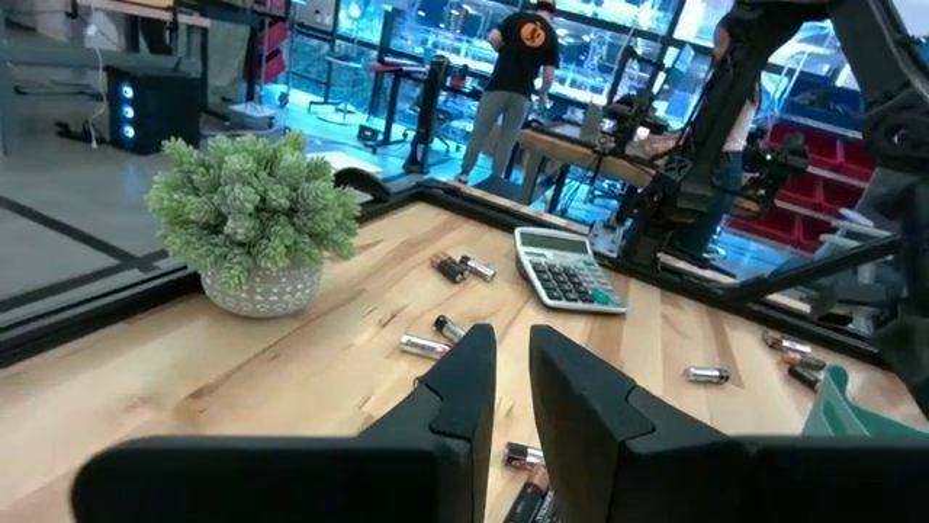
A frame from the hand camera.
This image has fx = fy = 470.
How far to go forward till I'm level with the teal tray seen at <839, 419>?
18.7 centimetres

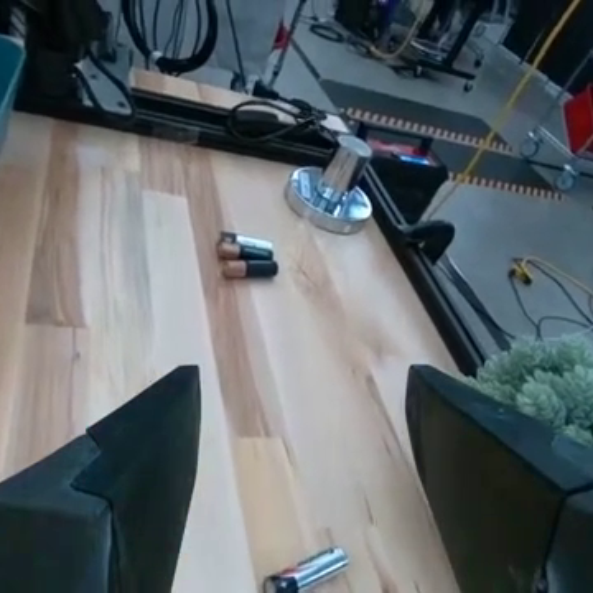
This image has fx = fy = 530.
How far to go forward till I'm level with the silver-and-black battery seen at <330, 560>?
12.8 centimetres

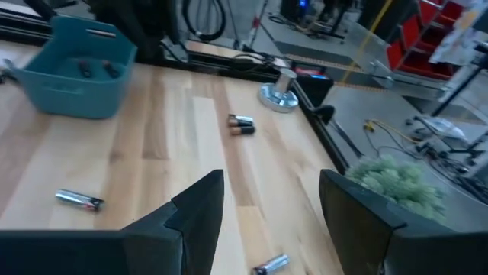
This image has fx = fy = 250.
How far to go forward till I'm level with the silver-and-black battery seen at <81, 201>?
14.5 centimetres

